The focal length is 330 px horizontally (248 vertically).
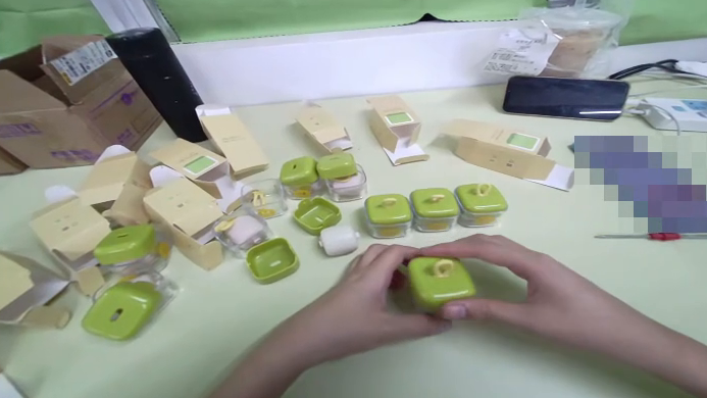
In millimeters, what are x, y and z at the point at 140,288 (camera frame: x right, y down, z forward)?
(-176, 94, 304)

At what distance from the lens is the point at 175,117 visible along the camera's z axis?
445mm

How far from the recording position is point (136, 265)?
0.334 m

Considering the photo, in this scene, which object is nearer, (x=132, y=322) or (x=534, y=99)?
(x=132, y=322)

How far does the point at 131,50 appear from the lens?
0.353 meters

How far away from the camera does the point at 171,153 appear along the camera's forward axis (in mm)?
432

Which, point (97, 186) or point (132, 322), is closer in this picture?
point (132, 322)

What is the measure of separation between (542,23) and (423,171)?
1.014 ft

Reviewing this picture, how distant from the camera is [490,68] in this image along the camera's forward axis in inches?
17.92

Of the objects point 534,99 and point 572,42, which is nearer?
point 572,42

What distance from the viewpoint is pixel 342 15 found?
51.5 centimetres

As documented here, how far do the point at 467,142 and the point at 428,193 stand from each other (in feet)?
0.421

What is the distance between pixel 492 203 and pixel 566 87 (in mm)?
304

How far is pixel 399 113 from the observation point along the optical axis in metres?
0.454

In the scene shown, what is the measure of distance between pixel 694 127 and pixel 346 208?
1.609 feet

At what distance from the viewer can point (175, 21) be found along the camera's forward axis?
19.61 inches

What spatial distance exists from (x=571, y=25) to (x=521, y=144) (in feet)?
0.769

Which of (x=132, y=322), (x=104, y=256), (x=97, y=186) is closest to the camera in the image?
(x=132, y=322)

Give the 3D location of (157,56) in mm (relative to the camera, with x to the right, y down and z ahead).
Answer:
(-250, -234, 364)

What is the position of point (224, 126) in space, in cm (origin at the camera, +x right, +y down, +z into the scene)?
(-17.7, -12.9, 43.0)

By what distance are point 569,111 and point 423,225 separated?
34.7cm

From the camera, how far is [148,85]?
1.297ft

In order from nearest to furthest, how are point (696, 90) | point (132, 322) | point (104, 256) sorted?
1. point (132, 322)
2. point (104, 256)
3. point (696, 90)
